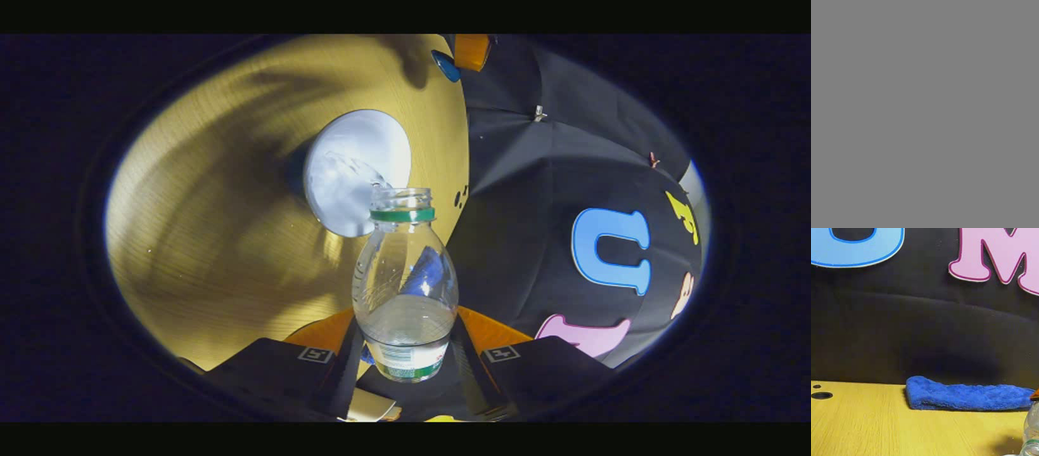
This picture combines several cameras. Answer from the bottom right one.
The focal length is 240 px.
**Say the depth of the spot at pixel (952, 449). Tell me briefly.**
Roughly 340 millimeters from the viewpoint.

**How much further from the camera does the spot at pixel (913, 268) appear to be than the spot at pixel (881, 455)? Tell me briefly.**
Roughly 300 millimeters farther from the camera.

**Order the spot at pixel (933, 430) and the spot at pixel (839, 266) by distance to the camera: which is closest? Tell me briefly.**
Going with the spot at pixel (933, 430).

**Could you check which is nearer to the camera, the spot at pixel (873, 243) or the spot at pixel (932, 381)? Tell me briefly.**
It looks like the spot at pixel (873, 243) is nearer.

